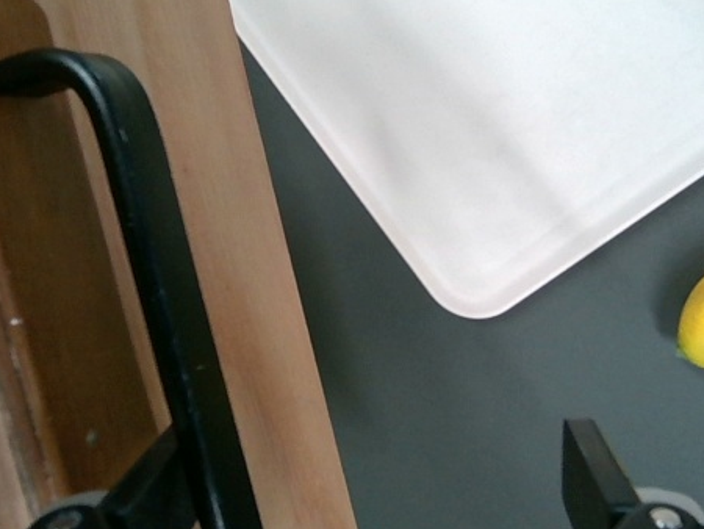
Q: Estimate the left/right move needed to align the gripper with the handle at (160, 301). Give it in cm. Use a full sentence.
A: Laterally, the handle at (160, 301) lies away from the gripper tips by 4.1 cm to the left.
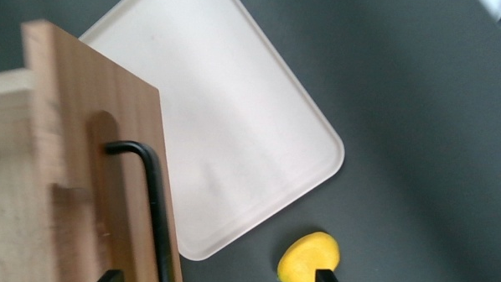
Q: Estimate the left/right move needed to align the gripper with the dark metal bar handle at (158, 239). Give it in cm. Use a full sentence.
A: Laterally, the dark metal bar handle at (158, 239) lies away from the gripper tips by 3.3 cm to the left.
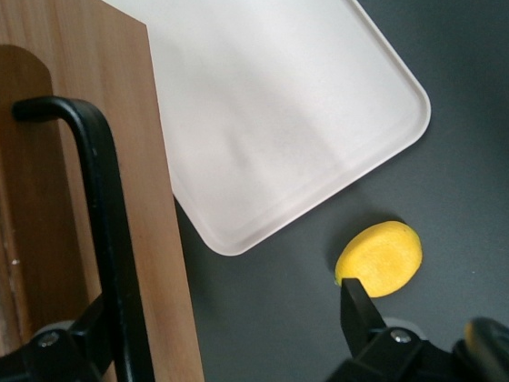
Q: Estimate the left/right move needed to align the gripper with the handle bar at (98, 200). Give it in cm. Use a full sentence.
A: Laterally, the handle bar at (98, 200) lies away from the gripper tips by 4.2 cm to the left.
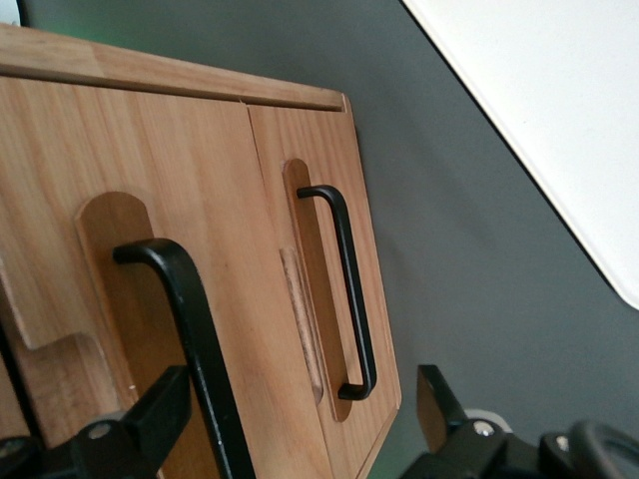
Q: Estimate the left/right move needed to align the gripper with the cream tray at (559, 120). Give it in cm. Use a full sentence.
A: Laterally, the cream tray at (559, 120) lies away from the gripper tips by 19.4 cm to the right.
